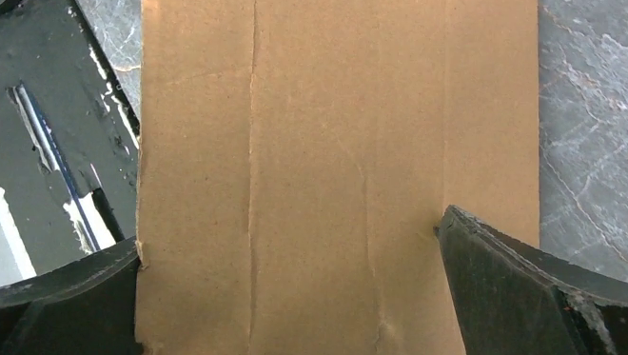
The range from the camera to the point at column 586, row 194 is 19.6 cm.
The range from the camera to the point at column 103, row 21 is 28.3 cm.
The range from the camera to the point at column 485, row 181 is 16.3 cm.
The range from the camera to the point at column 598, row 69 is 19.5 cm.
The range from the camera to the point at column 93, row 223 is 27.8 cm.
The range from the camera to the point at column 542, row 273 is 8.4 cm.
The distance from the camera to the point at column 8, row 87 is 30.0 cm.
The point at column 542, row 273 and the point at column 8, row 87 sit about 35.6 cm from each other.
